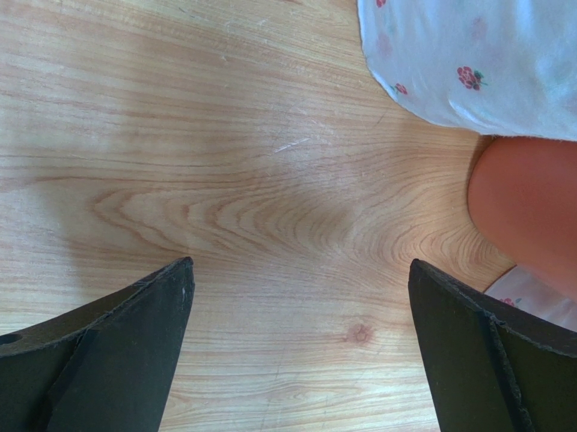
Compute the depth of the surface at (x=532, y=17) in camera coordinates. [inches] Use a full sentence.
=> The surface at (x=532, y=17) has a depth from the camera of 3.4 inches.
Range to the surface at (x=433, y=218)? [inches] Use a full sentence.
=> The camera sees the surface at (x=433, y=218) at a depth of 7.5 inches.
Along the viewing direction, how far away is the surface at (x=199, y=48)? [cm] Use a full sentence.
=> The range from the camera to the surface at (x=199, y=48) is 13.4 centimetres.
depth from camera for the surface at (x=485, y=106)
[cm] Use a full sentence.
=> Looking through the camera, the surface at (x=485, y=106) is about 12.0 centimetres away.
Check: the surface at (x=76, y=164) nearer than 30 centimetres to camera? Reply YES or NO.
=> YES
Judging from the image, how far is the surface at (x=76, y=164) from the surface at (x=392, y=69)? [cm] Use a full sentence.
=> The Euclidean distance from the surface at (x=76, y=164) to the surface at (x=392, y=69) measures 11.6 centimetres.
